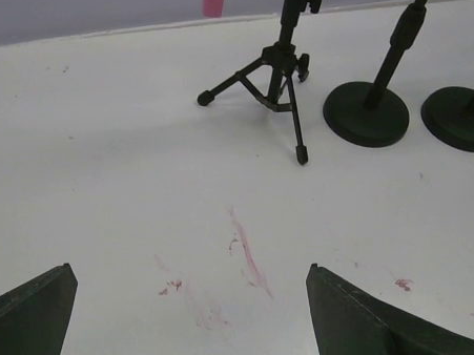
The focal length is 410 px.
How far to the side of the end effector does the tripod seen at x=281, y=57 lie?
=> right 0.088 m
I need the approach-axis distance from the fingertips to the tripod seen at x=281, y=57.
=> approximately 0.354 m
